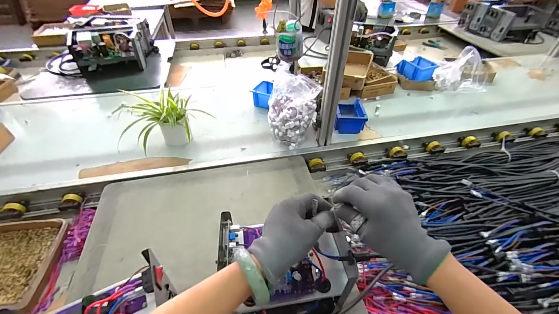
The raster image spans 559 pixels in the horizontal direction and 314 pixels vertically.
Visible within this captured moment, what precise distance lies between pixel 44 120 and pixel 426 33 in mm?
2292

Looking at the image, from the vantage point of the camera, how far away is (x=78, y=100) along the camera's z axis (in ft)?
3.736

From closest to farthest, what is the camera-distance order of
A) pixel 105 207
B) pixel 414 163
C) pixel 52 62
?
pixel 105 207 < pixel 414 163 < pixel 52 62

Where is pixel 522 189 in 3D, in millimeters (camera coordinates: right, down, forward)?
(757, 102, 795)

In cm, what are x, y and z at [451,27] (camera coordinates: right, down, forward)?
(125.2, -94.0, 185.6)

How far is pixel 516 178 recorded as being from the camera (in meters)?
0.840

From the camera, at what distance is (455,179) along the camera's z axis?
82.2 cm

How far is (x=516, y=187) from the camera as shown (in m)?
0.805

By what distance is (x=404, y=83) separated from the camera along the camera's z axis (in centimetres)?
116.3

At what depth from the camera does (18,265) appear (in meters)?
0.626

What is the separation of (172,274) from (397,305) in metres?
0.515

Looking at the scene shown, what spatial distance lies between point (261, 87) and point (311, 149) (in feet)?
1.264

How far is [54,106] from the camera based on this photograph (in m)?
1.104

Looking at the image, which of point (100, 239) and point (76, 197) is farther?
point (76, 197)

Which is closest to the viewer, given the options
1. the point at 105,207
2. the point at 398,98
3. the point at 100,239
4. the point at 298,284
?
the point at 298,284

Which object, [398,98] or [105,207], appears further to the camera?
[398,98]

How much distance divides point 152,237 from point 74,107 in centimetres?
87.7

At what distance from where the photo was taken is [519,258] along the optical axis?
24.14 inches

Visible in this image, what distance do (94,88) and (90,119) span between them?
15.8cm

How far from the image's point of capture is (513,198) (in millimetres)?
768

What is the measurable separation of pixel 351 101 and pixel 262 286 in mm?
932

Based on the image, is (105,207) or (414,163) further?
(414,163)

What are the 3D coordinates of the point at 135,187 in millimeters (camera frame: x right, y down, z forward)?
(-416, 90, 742)
